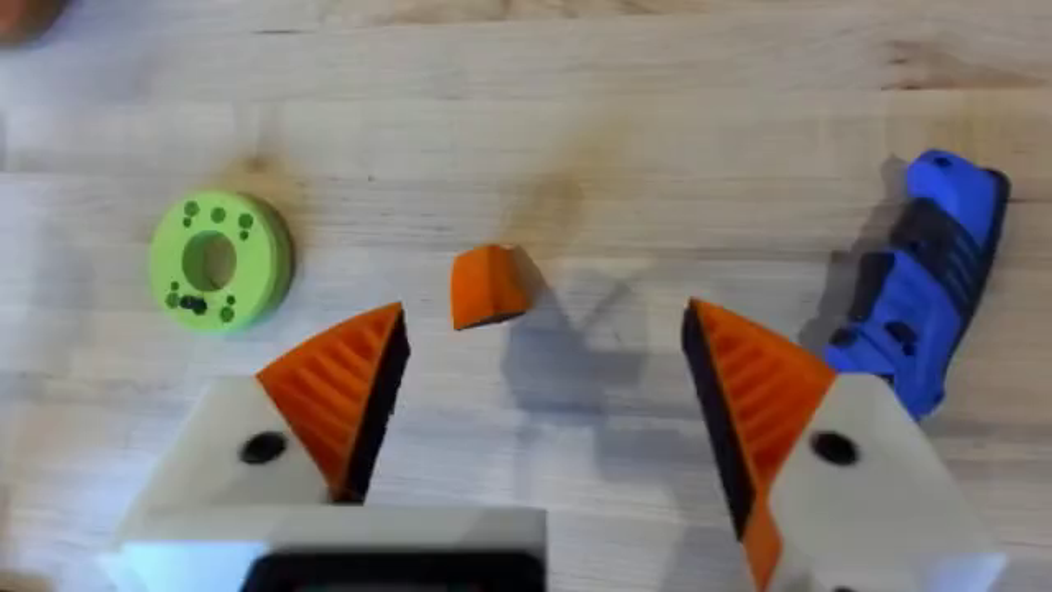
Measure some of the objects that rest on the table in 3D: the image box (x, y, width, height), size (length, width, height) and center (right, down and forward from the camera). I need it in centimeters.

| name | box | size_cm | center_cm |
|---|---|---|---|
| orange plastic block | [450, 245, 81, 86] | [3.8, 2.7, 8.8] | [-1.5, -0.5, 30.9] |
| blue utility knife | [824, 150, 187, 269] | [11.7, 5.2, 4.1] | [19.0, -0.7, 29.2] |
| green plastic ring | [150, 191, 143, 141] | [9.2, 8.5, 2.8] | [-18.9, -2.1, 37.5] |

